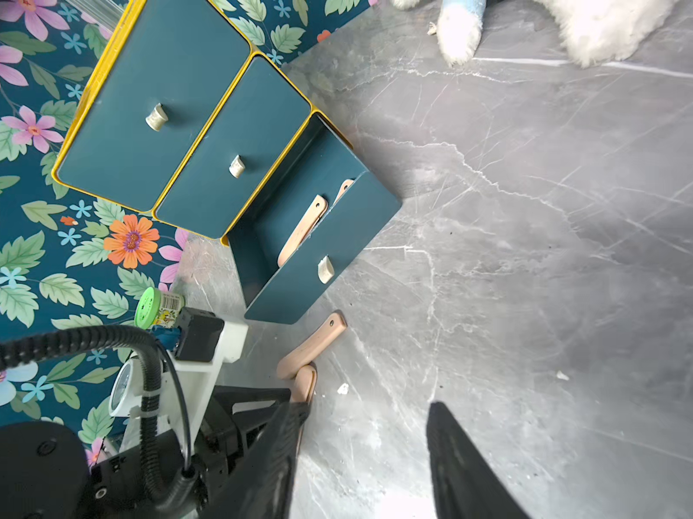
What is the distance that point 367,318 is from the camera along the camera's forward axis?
0.29m

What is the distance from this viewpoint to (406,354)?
9.84 inches

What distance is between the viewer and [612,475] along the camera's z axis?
15.8 cm

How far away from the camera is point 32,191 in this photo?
1.693 ft

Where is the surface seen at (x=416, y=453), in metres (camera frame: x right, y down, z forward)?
(0.054, 0.137, 0.222)

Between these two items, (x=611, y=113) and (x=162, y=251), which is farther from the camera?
(x=162, y=251)

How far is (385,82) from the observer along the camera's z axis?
0.37 meters

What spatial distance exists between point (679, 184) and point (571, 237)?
6.2 cm

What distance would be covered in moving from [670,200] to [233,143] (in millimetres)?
342

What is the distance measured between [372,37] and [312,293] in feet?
1.18

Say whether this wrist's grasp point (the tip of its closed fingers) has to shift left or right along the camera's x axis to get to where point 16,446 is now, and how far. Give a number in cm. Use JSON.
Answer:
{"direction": "left", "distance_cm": 17.2}

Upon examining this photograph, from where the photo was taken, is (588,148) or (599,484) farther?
(588,148)

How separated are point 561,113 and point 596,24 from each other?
55 millimetres

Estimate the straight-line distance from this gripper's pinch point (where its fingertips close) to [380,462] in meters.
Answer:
0.18

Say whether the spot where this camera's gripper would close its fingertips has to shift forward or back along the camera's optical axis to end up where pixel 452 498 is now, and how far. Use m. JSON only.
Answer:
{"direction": "back", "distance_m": 0.025}

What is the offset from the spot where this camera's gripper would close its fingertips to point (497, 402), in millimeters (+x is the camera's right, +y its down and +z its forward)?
(101, 43, 103)

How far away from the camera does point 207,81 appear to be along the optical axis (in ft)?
0.81

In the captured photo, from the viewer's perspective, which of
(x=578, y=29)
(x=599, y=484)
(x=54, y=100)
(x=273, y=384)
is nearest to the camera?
(x=599, y=484)

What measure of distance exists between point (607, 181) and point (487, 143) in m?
0.09

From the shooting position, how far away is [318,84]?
1.570ft

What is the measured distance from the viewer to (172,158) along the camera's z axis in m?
0.27

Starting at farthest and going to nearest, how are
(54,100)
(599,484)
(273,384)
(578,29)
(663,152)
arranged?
1. (54,100)
2. (273,384)
3. (578,29)
4. (663,152)
5. (599,484)

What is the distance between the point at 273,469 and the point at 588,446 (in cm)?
19.0

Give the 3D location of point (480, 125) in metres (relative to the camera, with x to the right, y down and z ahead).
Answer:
(0.127, -0.118, 0.269)

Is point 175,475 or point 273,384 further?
point 273,384

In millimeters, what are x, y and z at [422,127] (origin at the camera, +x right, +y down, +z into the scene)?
(83, -135, 313)

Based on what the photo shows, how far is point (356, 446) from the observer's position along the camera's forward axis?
0.25 m
